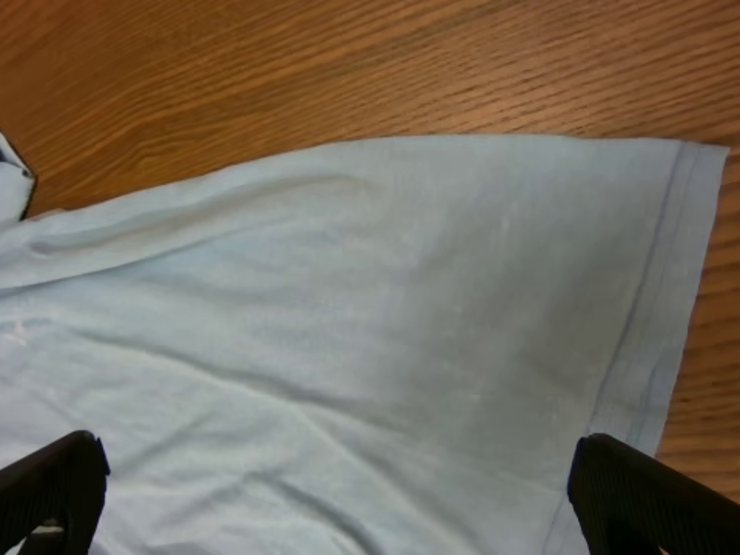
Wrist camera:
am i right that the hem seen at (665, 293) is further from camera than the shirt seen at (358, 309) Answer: no
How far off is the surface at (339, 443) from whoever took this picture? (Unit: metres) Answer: Maybe 0.276 m.
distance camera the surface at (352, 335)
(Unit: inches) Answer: Around 10.4 in.
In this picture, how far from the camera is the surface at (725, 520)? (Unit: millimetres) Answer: 64 mm, roughly.
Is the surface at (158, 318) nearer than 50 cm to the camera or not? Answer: yes
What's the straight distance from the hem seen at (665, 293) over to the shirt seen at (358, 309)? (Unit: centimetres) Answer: Roughly 13.8 cm in a straight line.
